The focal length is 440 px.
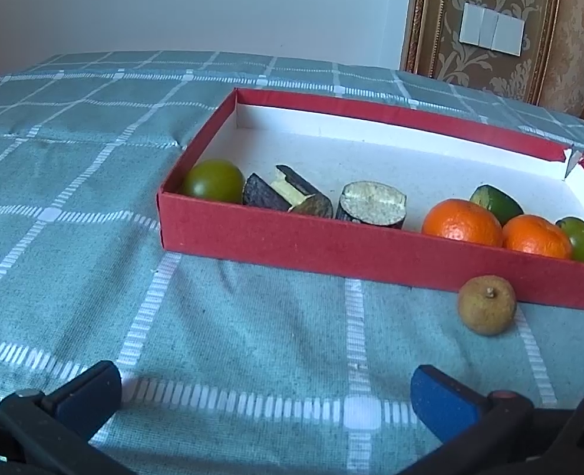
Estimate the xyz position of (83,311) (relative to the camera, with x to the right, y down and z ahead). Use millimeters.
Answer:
(-91, 32, 175)

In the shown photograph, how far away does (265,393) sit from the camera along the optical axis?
0.15 m

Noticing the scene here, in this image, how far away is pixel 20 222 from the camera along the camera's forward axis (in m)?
0.23

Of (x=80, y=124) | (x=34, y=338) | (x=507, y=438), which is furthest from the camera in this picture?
(x=80, y=124)

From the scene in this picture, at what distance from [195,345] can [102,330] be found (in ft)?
0.14

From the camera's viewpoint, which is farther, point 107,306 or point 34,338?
point 107,306

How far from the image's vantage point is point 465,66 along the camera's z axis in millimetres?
862

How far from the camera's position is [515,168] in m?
0.35

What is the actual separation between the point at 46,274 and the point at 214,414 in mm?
115

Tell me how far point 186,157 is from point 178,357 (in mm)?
121

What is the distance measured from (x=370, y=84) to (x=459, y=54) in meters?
0.43

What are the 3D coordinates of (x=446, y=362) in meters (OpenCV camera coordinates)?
(0.067, 0.053, 0.176)

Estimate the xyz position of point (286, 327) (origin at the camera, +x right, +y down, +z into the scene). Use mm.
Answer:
(-2, 38, 183)

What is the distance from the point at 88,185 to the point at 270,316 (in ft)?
0.53

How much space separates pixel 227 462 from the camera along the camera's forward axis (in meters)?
0.13

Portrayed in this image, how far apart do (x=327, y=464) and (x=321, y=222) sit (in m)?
0.10

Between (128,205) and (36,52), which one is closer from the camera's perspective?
(128,205)

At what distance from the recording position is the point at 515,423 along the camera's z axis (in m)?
0.08

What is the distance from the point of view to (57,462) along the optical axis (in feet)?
0.20

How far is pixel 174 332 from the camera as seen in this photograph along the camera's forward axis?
0.17 metres

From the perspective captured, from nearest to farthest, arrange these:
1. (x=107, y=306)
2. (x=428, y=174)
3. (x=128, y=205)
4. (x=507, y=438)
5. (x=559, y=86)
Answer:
(x=507, y=438)
(x=107, y=306)
(x=128, y=205)
(x=428, y=174)
(x=559, y=86)

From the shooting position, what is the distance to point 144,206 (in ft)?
0.81

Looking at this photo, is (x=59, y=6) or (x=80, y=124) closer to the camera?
(x=80, y=124)
